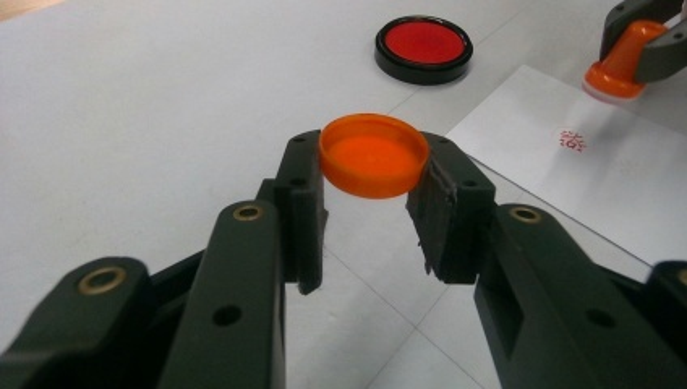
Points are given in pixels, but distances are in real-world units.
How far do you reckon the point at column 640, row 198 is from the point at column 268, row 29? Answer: 10.8 inches
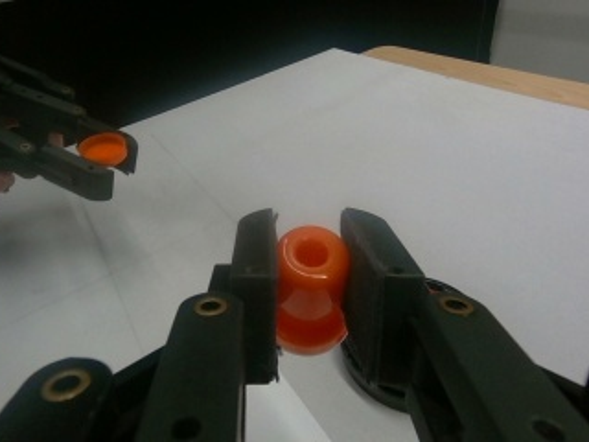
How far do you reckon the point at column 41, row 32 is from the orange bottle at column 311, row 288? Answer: 20.9 inches
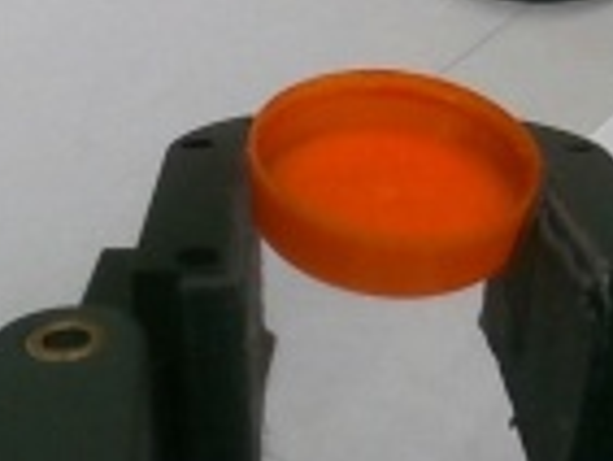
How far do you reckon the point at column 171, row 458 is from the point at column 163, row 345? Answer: 0.4 inches
